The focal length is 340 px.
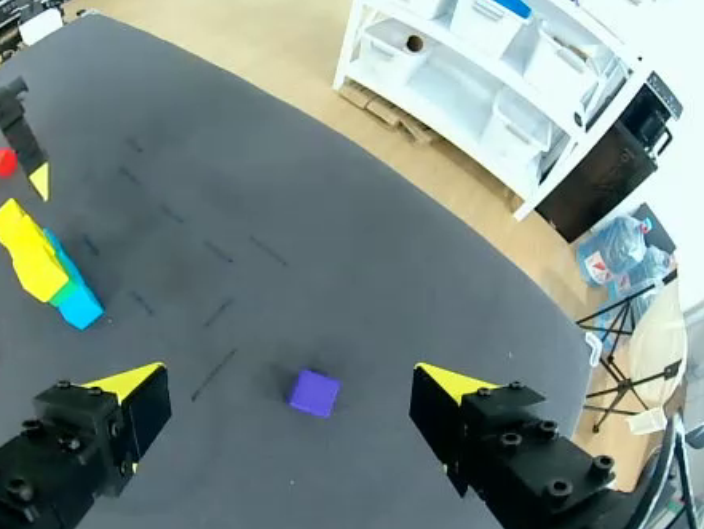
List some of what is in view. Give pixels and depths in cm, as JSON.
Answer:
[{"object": "purple cube", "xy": [313, 390], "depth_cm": 23.7}]

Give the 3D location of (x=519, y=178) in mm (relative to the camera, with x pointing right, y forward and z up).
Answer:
(778, 1377, 379)

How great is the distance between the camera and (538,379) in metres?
0.328

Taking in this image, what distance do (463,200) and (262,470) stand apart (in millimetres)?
1396

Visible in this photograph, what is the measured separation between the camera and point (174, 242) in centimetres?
28.7

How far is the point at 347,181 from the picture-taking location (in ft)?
1.213

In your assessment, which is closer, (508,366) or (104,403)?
(104,403)

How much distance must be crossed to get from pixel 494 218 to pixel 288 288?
4.435 feet

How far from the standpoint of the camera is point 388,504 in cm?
23.8

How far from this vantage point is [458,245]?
0.373 m

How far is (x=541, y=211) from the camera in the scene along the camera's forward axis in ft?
4.965

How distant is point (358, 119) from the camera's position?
1492 millimetres

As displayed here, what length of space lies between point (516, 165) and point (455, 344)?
1326 millimetres

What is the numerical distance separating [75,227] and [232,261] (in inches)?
7.03

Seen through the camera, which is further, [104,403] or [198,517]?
[198,517]

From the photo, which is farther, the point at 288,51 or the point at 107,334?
the point at 288,51

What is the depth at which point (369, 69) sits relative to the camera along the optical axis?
1404mm

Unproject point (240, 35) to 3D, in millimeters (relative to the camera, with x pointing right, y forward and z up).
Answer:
(-627, 1615, 1383)
